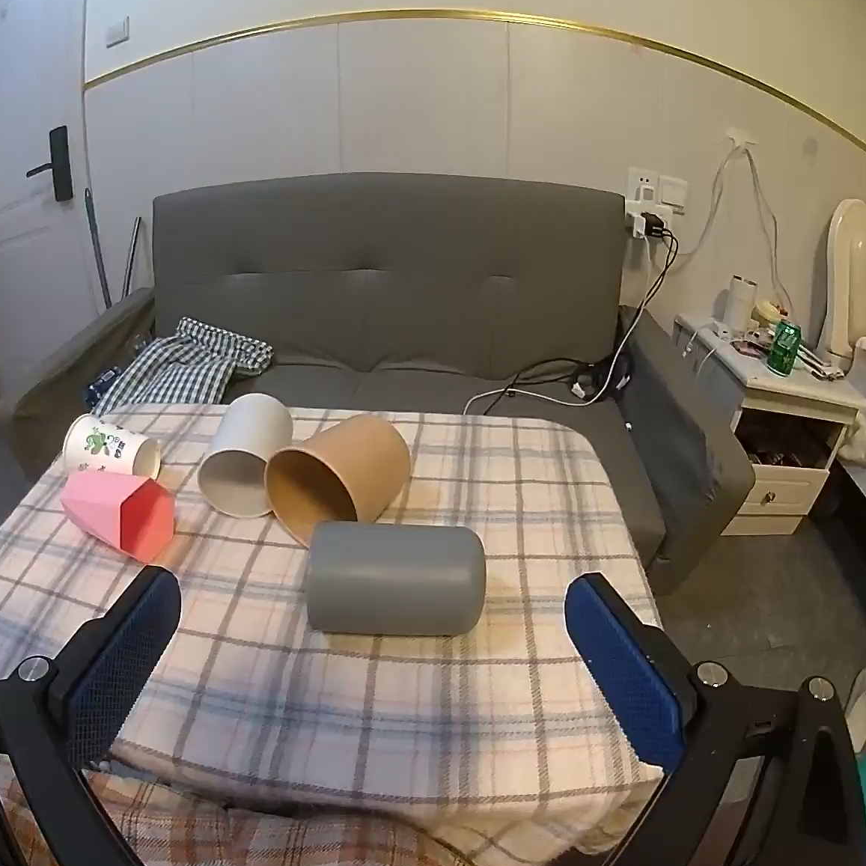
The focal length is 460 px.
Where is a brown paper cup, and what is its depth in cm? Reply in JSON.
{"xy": [344, 474], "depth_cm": 29.9}
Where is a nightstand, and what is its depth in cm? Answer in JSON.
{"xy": [756, 403], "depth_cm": 71.6}
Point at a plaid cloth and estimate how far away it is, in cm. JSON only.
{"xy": [190, 366], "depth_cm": 94.5}
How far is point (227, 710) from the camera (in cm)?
23.0
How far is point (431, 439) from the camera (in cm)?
46.7
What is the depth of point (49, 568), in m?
0.309
